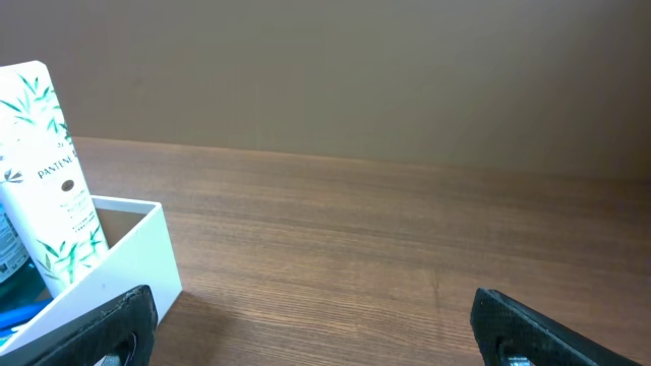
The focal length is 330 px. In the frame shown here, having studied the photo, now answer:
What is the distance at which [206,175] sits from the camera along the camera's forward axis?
0.548 m

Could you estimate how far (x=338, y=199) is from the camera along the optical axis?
0.491 meters

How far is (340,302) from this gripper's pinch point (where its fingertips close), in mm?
241

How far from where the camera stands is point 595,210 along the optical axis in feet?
1.595

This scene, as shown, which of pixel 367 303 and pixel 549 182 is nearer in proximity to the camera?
pixel 367 303

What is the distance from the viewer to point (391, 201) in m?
0.493

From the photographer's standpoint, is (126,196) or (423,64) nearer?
(126,196)

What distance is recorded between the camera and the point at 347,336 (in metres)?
0.288

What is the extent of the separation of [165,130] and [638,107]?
0.824 m

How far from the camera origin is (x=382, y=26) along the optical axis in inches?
20.21

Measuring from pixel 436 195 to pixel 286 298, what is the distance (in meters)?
0.299

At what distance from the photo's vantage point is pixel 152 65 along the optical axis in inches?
23.37

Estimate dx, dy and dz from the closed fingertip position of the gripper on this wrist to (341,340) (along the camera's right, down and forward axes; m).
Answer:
(0.016, 0.102, 0.190)

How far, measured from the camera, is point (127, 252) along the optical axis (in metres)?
0.238

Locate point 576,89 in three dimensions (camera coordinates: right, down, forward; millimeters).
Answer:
(402, -146, 518)

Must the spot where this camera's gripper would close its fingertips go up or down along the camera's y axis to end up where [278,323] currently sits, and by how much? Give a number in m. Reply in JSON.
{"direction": "down", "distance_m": 0.093}

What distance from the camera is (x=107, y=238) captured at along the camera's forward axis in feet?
0.991

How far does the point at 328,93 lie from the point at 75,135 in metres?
0.544

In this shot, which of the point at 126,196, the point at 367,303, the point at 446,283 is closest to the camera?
the point at 367,303

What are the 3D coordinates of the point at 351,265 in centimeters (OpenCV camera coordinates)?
(3.2, 9.3, 36.7)

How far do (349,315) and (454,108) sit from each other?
40.5cm

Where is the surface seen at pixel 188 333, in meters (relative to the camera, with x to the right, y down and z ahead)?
(-0.116, 0.132, 0.285)

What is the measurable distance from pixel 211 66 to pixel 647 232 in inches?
27.64

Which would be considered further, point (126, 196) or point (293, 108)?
point (293, 108)

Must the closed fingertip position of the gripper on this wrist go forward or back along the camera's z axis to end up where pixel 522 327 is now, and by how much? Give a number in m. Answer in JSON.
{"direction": "back", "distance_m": 0.021}

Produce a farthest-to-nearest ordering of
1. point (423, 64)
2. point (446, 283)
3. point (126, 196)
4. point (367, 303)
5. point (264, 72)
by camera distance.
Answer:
1. point (264, 72)
2. point (423, 64)
3. point (126, 196)
4. point (446, 283)
5. point (367, 303)

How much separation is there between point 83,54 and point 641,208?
3.169 feet
